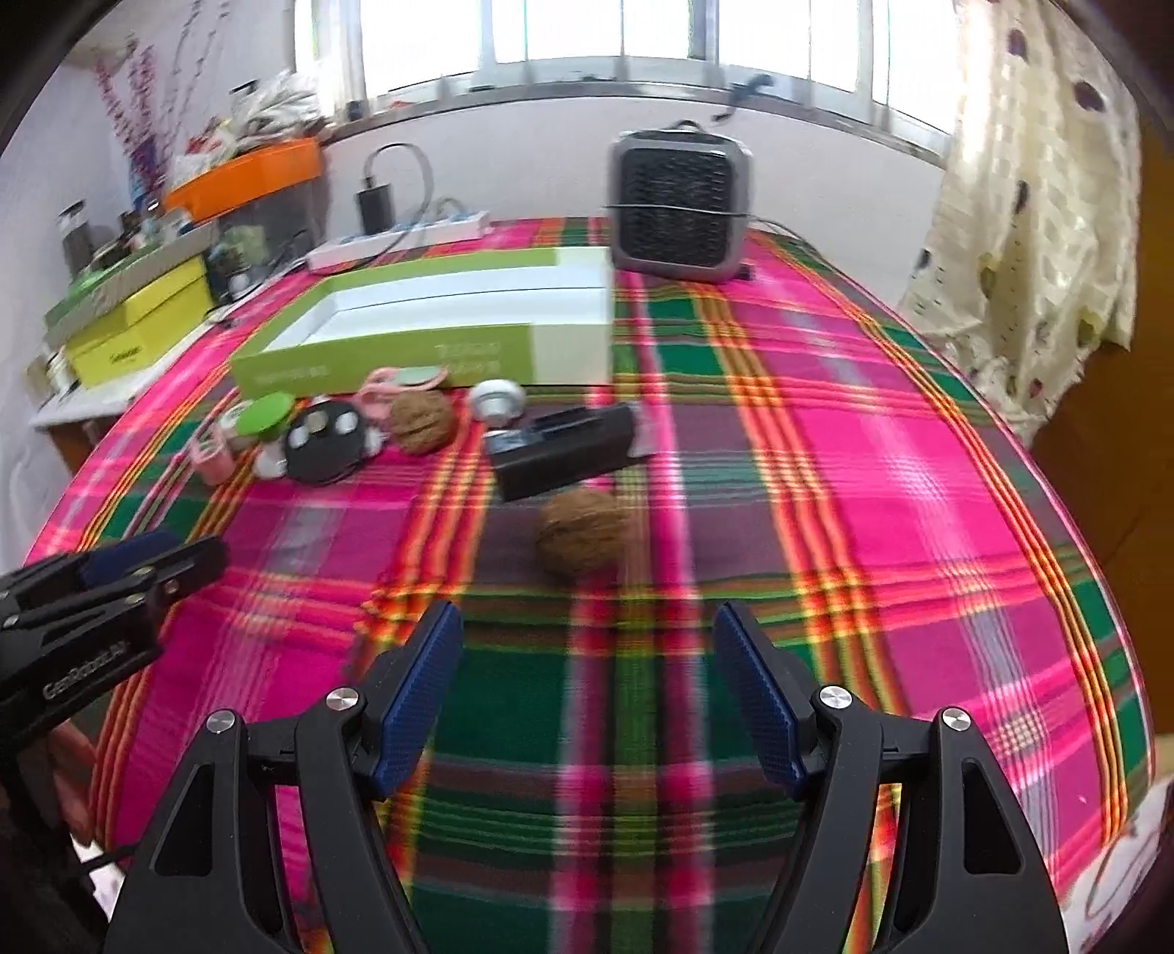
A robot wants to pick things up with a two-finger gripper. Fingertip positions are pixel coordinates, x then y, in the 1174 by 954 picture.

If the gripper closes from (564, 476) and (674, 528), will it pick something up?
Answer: No

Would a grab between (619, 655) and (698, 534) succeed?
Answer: No

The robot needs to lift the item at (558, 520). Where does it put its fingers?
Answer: [[506, 547], [656, 542]]

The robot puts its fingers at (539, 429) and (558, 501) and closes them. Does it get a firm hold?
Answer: Yes

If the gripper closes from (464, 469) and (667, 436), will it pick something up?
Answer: Yes

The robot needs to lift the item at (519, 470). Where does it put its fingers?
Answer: [[471, 493], [656, 431]]

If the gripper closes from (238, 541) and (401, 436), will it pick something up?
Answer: No

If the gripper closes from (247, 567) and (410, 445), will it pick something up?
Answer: No

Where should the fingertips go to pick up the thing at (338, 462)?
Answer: [[223, 491], [364, 401]]

